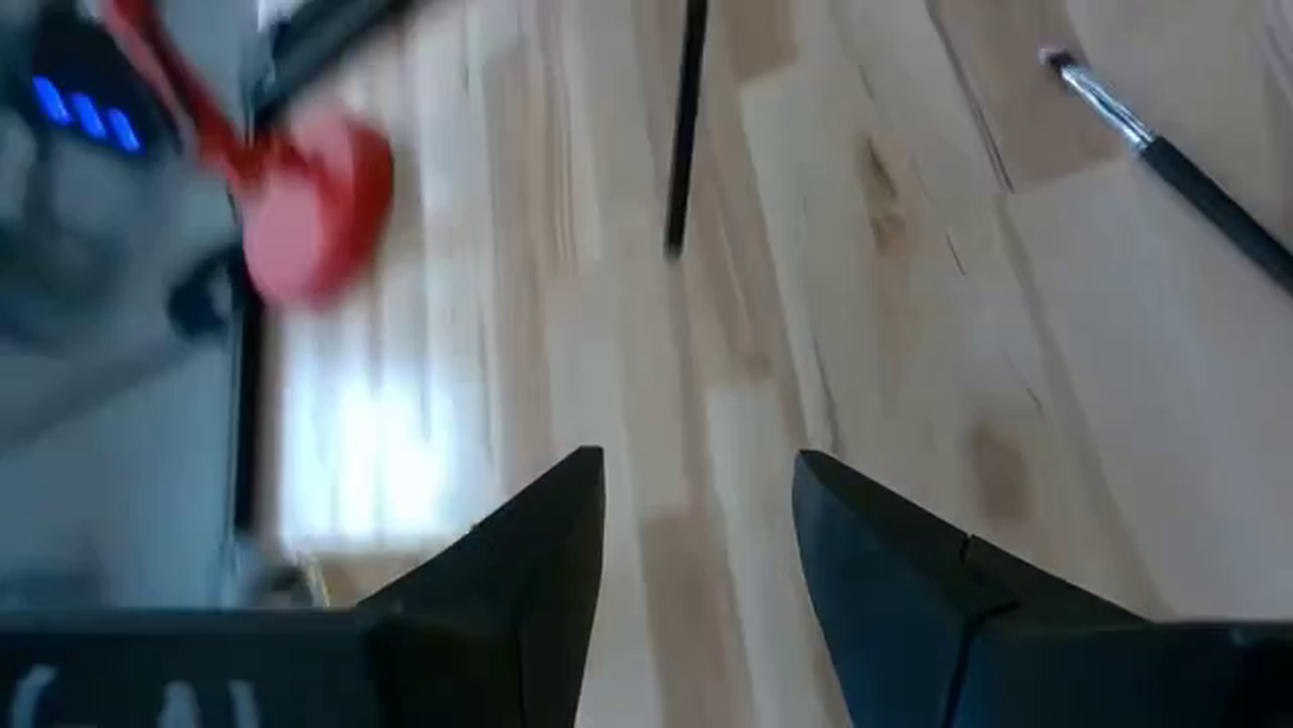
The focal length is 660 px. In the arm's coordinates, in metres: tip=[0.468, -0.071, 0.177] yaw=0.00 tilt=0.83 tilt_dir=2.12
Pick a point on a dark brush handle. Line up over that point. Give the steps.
Dark brush handle: pixel (1182, 174)
Going straight down, the gripper lands at: (898, 542)
Offset right in the picture: about 0.108 m
Offset up in the picture: about 0.112 m
Picture right, in the arm's axes = (cos(yaw), sin(yaw)) = (cos(0.00), sin(0.00)) = (1.000, 0.000)
Picture up, in the arm's axes = (-sin(yaw), cos(yaw)) = (0.000, 1.000)
Move = offset right * picture right + offset up * picture up = 0.108 * (1.000, 0.000) + 0.112 * (0.000, 1.000) = (0.108, 0.112) m
Goal = tip + move = (0.468, -0.071) + (0.108, 0.112) = (0.576, 0.041) m
Length of the move = sqrt(0.108^2 + 0.112^2) = 0.156 m
Lined up already (within 0.02 m)? 0.156 >= 0.02, so no
